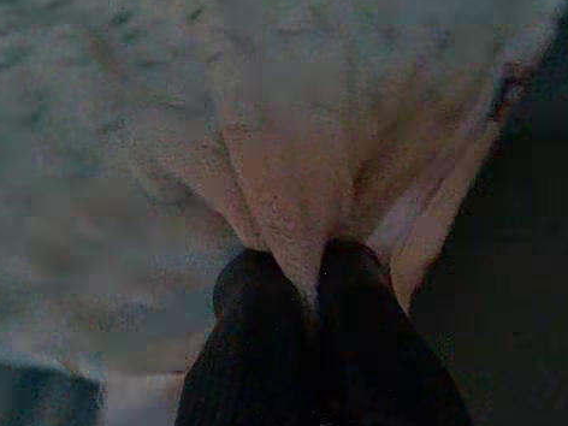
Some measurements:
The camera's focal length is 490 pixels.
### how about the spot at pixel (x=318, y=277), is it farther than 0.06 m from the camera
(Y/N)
Y.

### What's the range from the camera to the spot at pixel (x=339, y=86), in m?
Close to 0.103 m.

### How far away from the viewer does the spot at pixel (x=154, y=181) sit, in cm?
It's about 9.9 cm away.

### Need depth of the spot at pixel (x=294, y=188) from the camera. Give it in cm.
It's about 8.4 cm away.

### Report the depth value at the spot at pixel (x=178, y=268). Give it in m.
0.094 m from the camera.

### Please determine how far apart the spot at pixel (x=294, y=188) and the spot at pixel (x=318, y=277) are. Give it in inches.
Looks like 0.7 in.

